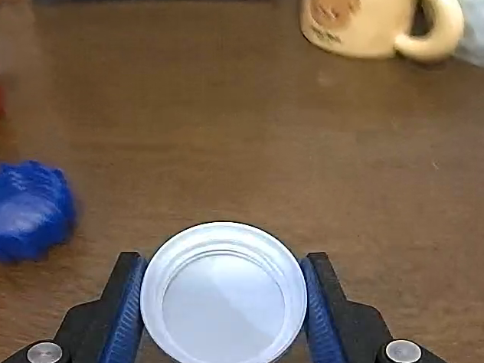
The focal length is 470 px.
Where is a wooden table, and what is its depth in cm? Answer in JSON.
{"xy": [423, 202], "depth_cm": 22.8}
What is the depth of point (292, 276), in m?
0.11
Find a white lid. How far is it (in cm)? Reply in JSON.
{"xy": [222, 310], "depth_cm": 10.2}
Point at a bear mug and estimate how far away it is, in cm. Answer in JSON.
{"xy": [361, 3], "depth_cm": 33.2}
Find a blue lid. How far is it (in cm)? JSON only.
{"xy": [17, 210], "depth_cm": 21.1}
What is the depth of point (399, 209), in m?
0.23
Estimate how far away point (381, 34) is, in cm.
34.7
